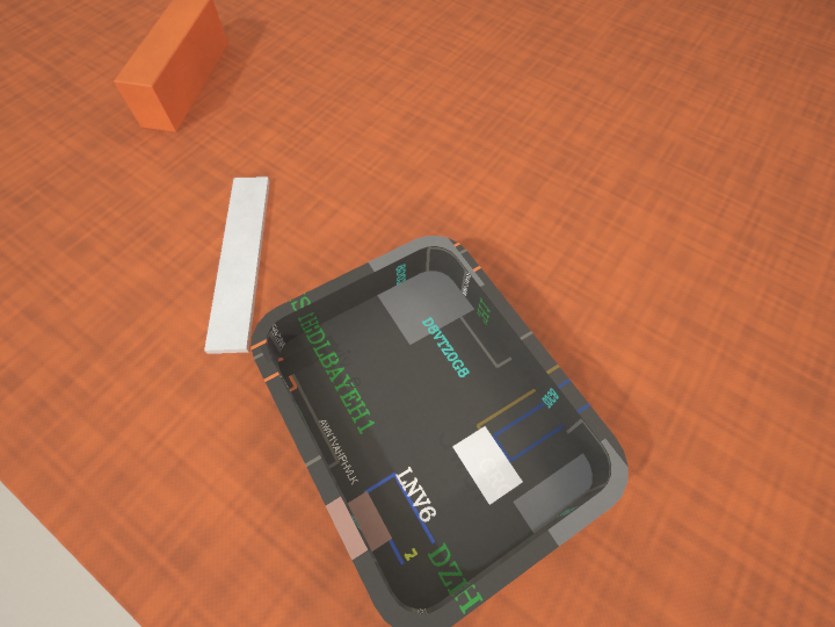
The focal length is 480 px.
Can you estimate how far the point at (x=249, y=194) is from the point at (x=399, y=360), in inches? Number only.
6.5
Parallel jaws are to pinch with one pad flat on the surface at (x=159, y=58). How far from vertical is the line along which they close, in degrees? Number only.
0
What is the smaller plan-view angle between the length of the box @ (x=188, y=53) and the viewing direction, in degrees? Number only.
9
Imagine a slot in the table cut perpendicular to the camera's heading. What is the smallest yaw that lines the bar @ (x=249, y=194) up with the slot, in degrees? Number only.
87
